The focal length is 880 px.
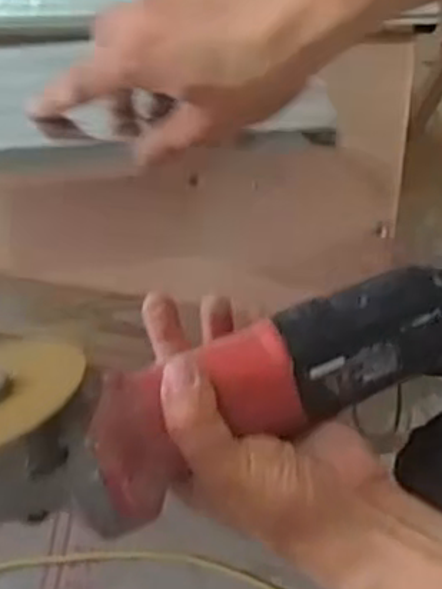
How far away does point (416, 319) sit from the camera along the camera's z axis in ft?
1.431

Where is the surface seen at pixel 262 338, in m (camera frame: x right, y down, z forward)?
(0.021, 0.021, 0.434)

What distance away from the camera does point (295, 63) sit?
0.395m

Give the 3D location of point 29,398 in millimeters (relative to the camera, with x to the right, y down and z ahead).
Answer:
(-84, 45, 402)

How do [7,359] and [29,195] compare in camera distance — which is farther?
[29,195]

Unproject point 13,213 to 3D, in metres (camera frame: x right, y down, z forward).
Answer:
(-0.128, -0.051, 0.553)

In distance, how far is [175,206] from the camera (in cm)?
56.1

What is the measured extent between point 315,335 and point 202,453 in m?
0.080

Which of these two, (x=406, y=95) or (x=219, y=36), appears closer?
(x=219, y=36)

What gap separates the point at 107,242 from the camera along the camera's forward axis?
55.5cm

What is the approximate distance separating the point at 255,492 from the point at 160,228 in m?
0.210

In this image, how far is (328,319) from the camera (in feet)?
1.433

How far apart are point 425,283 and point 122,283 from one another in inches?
7.71

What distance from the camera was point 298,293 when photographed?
1.817 feet

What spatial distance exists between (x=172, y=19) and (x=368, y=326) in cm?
17.8

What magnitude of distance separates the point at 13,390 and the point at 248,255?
0.639ft

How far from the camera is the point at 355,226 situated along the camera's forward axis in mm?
559

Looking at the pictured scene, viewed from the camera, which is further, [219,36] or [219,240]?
[219,240]

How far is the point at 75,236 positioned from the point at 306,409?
20.2 centimetres

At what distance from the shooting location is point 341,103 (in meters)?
0.573

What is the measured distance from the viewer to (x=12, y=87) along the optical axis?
55.0 centimetres
